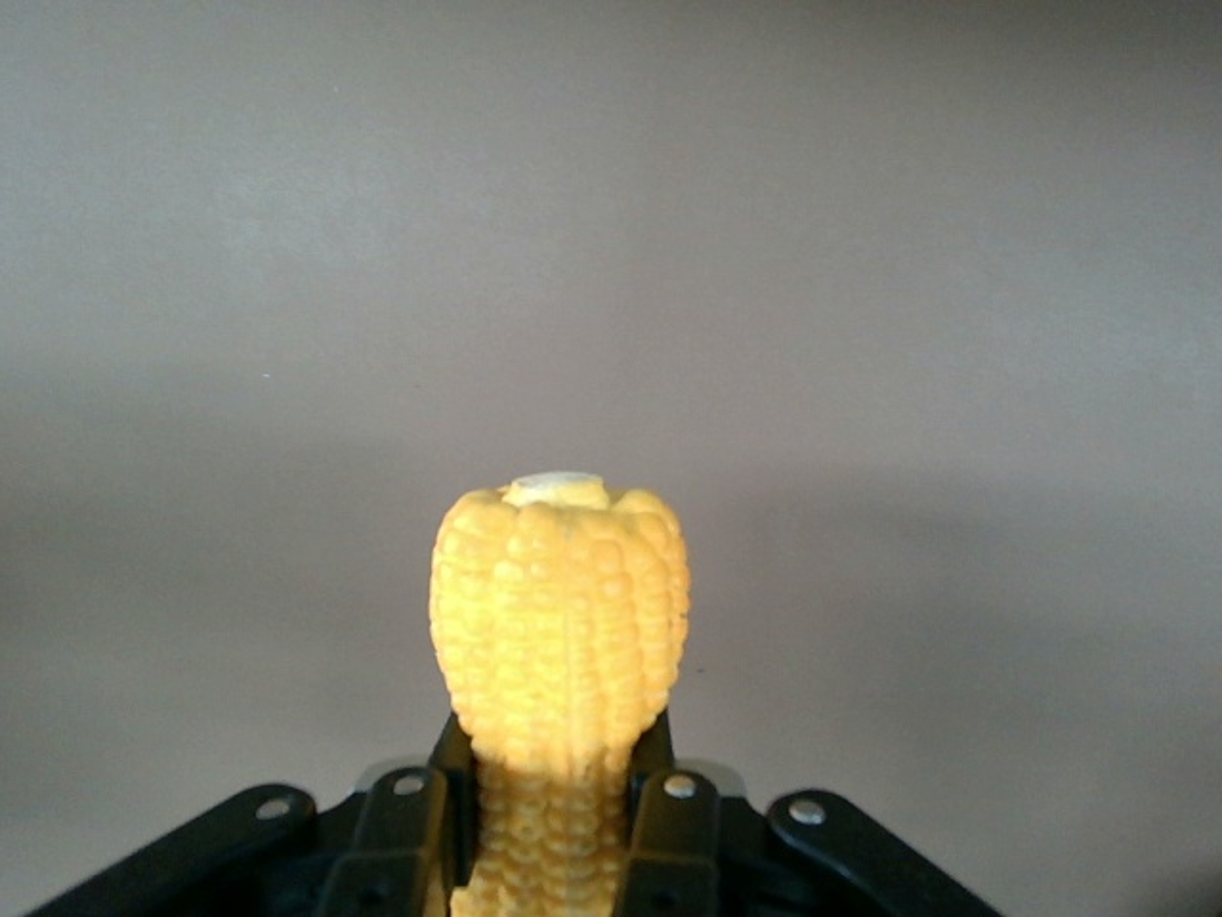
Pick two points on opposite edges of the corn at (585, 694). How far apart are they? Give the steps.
True span: about 3.8 cm
Endpoints: (451, 694), (667, 694)
Span in pixels = 667 - 451 = 216 px
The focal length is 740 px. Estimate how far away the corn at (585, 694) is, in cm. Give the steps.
Distance = focal length * true span / span in pixels = 740 * 3.8 / 216 = 13.0 cm
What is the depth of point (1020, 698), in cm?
38.8
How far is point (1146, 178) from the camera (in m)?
0.343
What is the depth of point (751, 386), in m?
0.370
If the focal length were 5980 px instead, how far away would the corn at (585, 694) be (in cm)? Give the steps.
Distance = focal length * true span / span in pixels = 5980 * 3.8 / 216 = 105.2 cm
